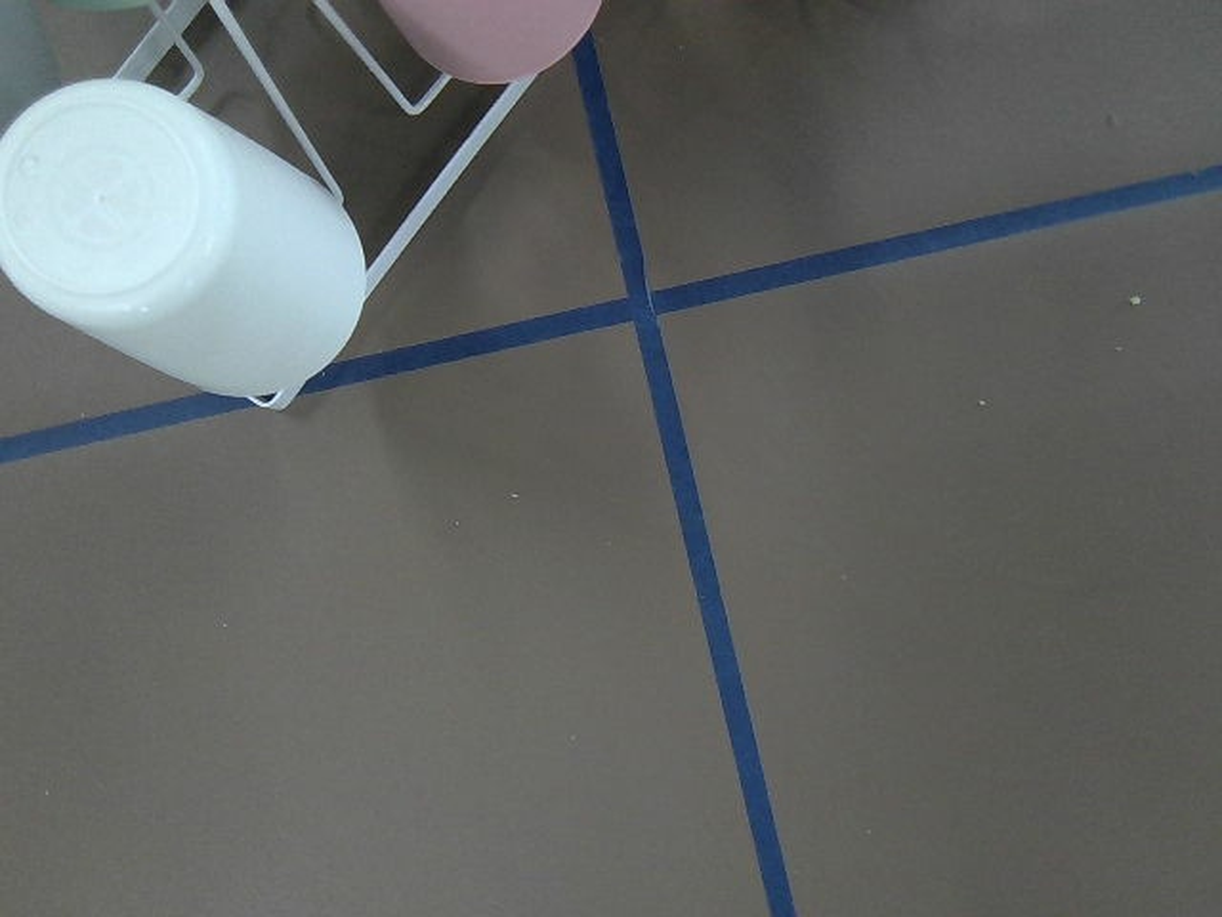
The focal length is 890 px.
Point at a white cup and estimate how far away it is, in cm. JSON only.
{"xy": [155, 228], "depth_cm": 19.6}
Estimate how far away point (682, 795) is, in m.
0.354
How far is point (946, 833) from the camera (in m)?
0.354
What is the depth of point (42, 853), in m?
0.352
